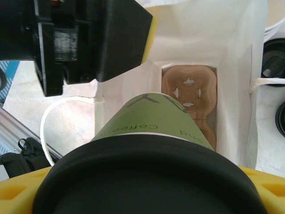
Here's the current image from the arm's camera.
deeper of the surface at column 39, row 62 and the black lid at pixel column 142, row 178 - The surface at column 39, row 62
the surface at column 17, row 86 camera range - 552 millimetres
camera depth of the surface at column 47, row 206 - 66 millimetres
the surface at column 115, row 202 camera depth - 52 millimetres
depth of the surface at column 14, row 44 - 97 millimetres
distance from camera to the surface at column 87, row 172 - 60 millimetres
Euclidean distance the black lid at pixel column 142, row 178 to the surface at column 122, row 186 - 7 millimetres
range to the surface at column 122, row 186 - 55 millimetres
